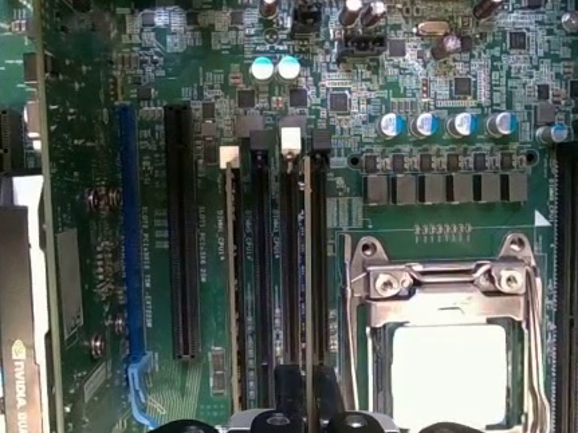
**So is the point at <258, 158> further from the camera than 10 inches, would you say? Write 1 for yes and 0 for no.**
0

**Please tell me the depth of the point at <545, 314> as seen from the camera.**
approx. 20.4 centimetres

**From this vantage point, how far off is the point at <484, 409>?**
approx. 19.7 centimetres

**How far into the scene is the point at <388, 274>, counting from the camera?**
approx. 19.3 centimetres

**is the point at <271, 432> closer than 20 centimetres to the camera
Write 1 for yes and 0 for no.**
1

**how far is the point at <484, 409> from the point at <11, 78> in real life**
approx. 21.1 centimetres

